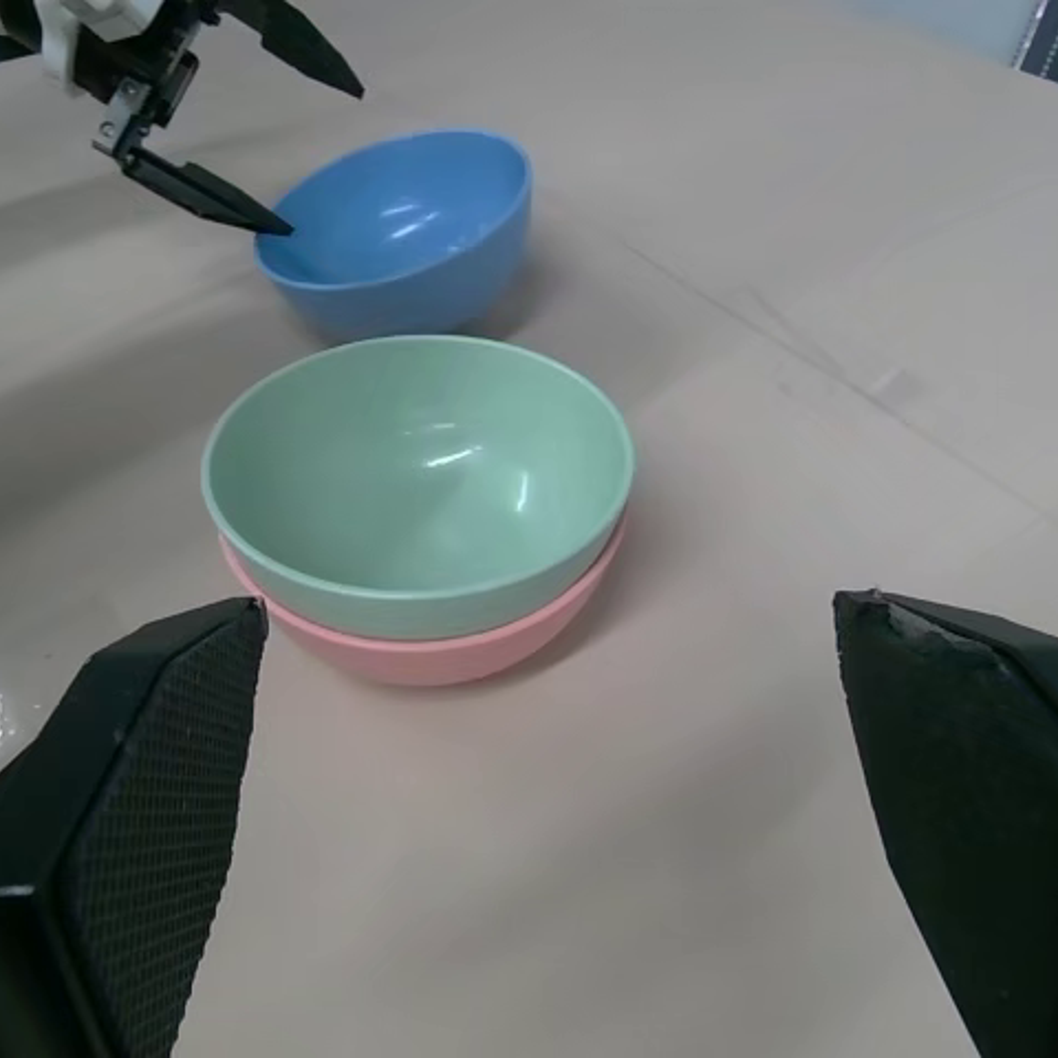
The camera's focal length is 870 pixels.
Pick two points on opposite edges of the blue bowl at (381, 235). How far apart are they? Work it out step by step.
Actual size ≈ 12.9 cm
Edge pixels: (255, 246), (528, 224)
Size in the image = sqrt((528 - 255)^2 + (246 - 224)^2) = 274 px
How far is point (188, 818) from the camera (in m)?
0.076
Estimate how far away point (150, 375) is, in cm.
41.4
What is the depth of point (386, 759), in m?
0.279
